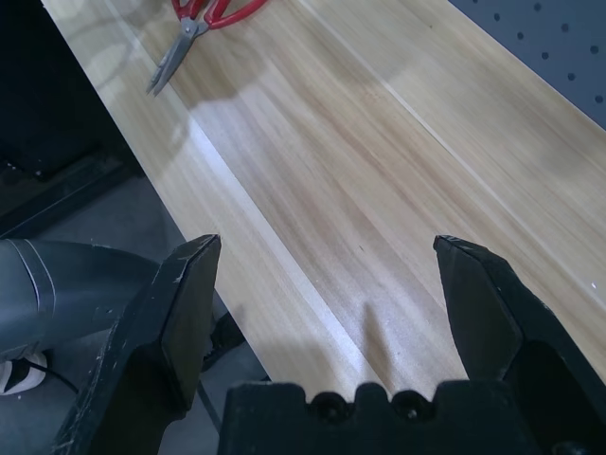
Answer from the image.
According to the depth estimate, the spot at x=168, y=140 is 28.5 centimetres from the camera.
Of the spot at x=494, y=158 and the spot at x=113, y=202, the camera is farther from the spot at x=113, y=202.
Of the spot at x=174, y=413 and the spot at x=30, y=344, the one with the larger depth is the spot at x=30, y=344.
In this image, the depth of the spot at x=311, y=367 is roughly 22.3 centimetres.
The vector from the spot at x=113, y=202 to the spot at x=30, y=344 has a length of 68.0 centimetres.
